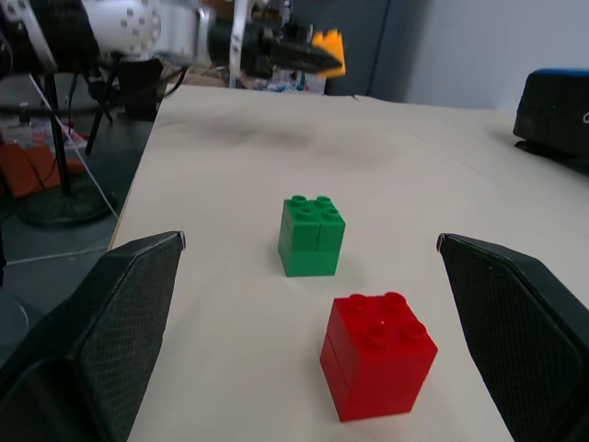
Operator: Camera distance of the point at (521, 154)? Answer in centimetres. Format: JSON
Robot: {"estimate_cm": 53.7}
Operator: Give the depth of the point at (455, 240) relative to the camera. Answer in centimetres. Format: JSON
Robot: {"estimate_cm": 9.5}
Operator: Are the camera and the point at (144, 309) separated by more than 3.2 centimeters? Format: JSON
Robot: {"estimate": true}
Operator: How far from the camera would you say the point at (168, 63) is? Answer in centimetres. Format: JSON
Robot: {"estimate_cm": 37.1}
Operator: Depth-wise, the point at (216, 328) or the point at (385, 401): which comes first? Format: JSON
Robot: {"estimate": "point at (385, 401)"}
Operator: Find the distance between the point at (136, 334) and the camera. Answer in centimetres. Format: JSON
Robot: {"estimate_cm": 7.0}
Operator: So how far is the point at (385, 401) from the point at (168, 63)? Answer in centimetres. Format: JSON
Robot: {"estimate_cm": 36.3}
